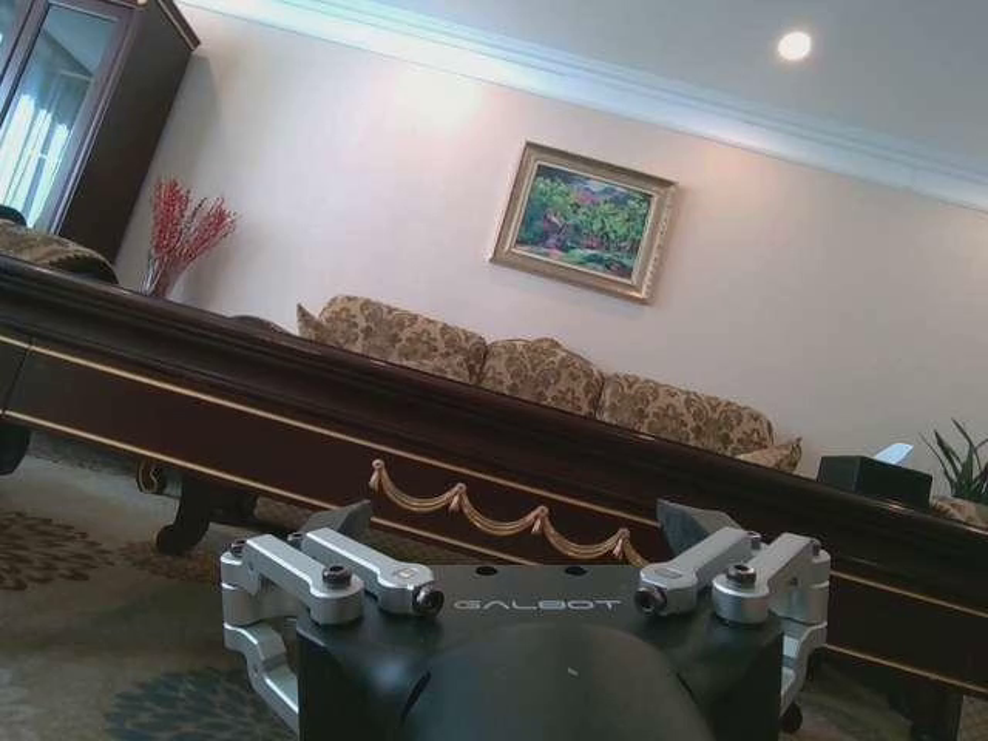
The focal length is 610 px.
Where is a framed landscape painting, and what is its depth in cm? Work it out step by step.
Pixel: (584, 223)
Opposite edges: (509, 201), (661, 243)
Span in pixels = sqrt((661 - 509)^2 + (243 - 201)^2) = 158 px
Real span ≈ 77.6 cm
Depth = focal length * real span / span in pixels = 610 * 77.6 / 158 = 299.6 cm
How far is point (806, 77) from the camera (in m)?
2.771
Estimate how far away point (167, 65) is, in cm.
292.0
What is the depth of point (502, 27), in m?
2.996
